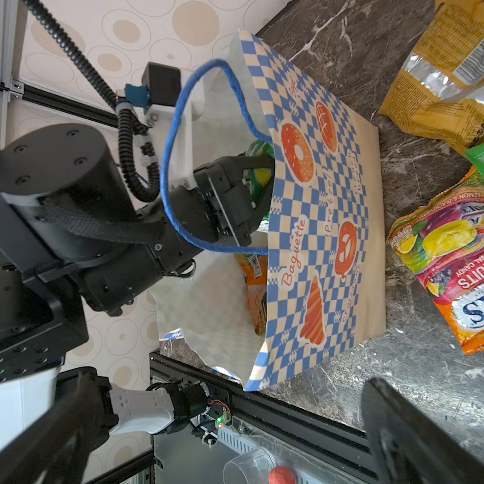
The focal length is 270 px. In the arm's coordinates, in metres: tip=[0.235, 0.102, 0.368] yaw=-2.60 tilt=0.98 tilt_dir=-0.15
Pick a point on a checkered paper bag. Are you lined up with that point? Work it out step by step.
Checkered paper bag: pixel (318, 234)
Where the gripper would land if lowered straight down: (443, 303)
Error right in the image ≈ -0.048 m
Error up in the image ≈ 0.066 m
Image right, in the arm's axes = (cos(yaw), sin(yaw)) = (cos(-2.60), sin(-2.60)) = (-0.857, -0.516)
Image up, in the arm's axes = (-sin(yaw), cos(yaw)) = (0.516, -0.857)
Move = error right × image right + error up × image up = -0.048 × (-0.857, -0.516) + 0.066 × (0.516, -0.857) = (0.075, -0.032) m
Goal = tip + move = (0.235, 0.102) + (0.075, -0.032) = (0.310, 0.070) m
Length of the move = √(0.075² + (-0.032)²) = 0.082 m
Lined up (within 0.02 m)? 0.082 ≥ 0.02, so no
